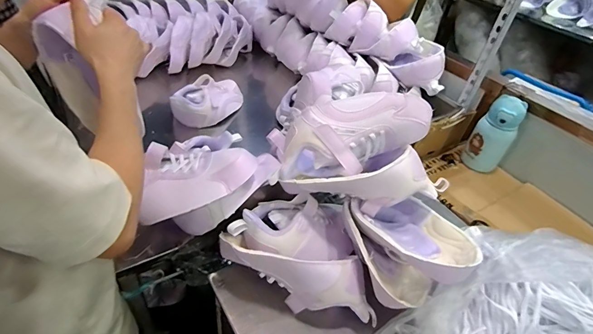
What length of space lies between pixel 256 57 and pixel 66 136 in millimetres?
1001

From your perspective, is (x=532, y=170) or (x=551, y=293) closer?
(x=551, y=293)

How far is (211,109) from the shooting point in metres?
0.836

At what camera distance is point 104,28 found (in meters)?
0.467

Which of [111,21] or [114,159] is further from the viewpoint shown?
[111,21]

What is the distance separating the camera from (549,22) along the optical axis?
7.348 ft

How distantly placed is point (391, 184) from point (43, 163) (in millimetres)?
397

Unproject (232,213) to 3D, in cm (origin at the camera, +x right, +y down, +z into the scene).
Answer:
(-9.7, 7.1, 54.2)

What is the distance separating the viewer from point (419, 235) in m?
0.535

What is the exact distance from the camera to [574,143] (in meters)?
0.721

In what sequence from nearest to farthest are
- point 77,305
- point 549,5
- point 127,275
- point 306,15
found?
point 77,305
point 127,275
point 306,15
point 549,5

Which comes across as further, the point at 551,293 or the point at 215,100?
the point at 215,100

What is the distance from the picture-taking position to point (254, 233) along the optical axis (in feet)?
1.706

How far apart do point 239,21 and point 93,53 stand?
31.52 inches

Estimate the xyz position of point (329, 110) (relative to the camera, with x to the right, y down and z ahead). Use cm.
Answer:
(5.0, -8.3, 52.7)

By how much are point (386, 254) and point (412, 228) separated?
0.190 feet

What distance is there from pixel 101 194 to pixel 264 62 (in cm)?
103.0

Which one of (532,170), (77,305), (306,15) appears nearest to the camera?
(77,305)

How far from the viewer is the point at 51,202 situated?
294mm

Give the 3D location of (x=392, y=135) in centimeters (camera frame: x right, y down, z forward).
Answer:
(14.6, -4.9, 53.9)

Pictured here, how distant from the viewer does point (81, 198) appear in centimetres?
31.4

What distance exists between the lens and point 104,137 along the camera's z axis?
40.7cm

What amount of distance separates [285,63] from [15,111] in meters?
0.909
